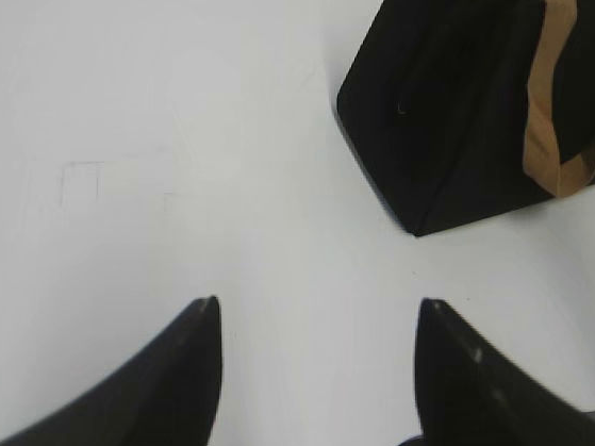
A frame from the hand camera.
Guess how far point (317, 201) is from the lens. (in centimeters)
~43.8 centimeters.

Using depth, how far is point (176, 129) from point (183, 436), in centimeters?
~40.6 centimeters.

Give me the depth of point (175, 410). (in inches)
~3.4 inches.

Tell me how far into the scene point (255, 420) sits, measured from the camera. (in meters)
~0.339 meters.

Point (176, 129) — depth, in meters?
~0.469 meters.

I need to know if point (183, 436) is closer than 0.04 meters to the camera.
No.

